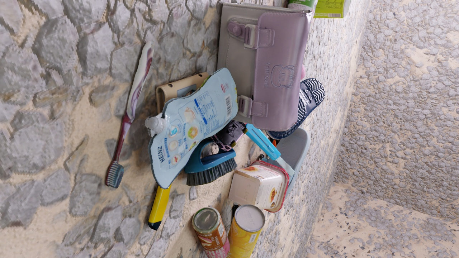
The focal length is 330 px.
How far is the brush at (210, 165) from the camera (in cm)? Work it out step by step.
Edges: (185, 166), (236, 166)
Actual span parallel to the image plane ≈ 9.3 cm
Span in pixels = 236 − 185 = 51 px
Distance from the camera = focal length × actual span ÷ span in pixels = 330 × 9.3 ÷ 51 = 60.2 cm
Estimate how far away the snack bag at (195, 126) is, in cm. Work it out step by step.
Edges: (233, 79), (151, 166)
Actual span parallel to the image plane ≈ 17.5 cm
Span in pixels = √((233 − 151)² + (166 − 79)²) = 120 px
Distance from the camera = focal length × actual span ÷ span in pixels = 330 × 17.5 ÷ 120 = 48.1 cm
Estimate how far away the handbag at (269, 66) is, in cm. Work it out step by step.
Edges: (263, 5), (263, 130)
Actual span parallel to the image plane ≈ 21.4 cm
Span in pixels = 130 − 5 = 125 px
Distance from the camera = focal length × actual span ÷ span in pixels = 330 × 21.4 ÷ 125 = 56.5 cm
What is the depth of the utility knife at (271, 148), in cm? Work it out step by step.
Edges: (245, 125), (294, 172)
Actual span parallel to the image plane ≈ 16.5 cm
Span in pixels = √((294 − 245)² + (172 − 125)²) = 68 px
Distance from the camera = focal length × actual span ÷ span in pixels = 330 × 16.5 ÷ 68 = 80.1 cm
